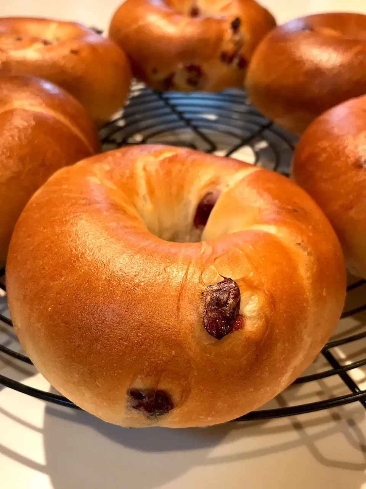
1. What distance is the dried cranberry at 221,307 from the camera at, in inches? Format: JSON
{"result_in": 7.1}
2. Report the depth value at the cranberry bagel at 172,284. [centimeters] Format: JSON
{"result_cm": 18.7}
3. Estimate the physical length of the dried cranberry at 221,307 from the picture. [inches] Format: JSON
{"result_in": 0.7}
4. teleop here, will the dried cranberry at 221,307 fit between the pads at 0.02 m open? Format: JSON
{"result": true}
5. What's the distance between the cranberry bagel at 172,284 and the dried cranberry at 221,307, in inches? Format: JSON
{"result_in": 0.7}
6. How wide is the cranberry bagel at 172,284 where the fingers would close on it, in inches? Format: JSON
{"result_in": 3.9}
